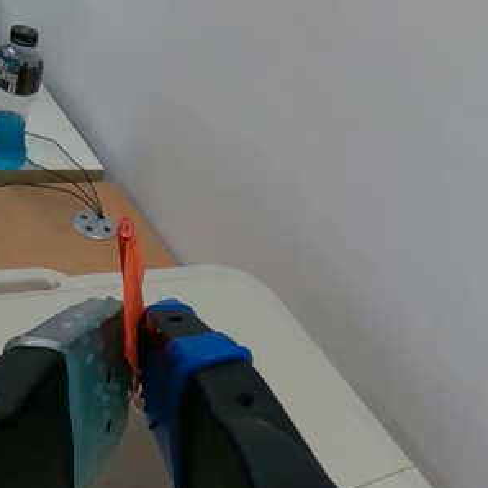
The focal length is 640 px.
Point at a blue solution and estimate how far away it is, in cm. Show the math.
Pixel: (4, 146)
Endpoints: (4, 112), (4, 169)
Size in pixels = 169 - 112 = 57 px
True size ≈ 8.8 cm
Distance = focal length × true size / size in pixels = 640 × 8.8 / 57 = 98.8 cm
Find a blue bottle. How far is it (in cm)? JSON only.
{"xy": [18, 64], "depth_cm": 91.7}
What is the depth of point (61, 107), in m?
1.256
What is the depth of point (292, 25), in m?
0.762
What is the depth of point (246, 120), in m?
0.847
